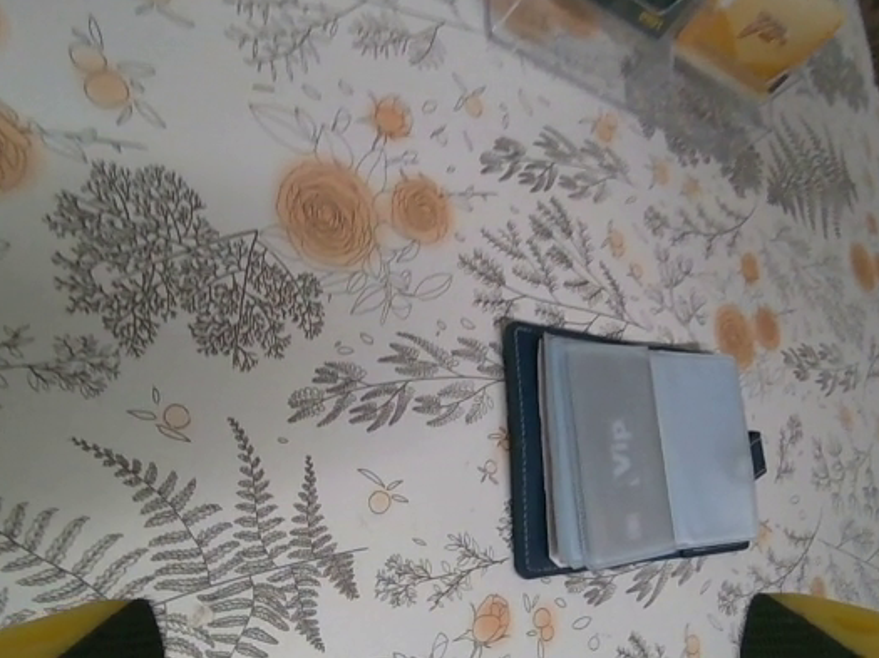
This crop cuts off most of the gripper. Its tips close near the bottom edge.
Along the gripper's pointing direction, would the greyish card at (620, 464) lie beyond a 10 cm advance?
Yes
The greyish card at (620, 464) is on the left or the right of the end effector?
right
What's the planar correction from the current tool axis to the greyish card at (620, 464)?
Right 7.7 cm, then down 8.3 cm
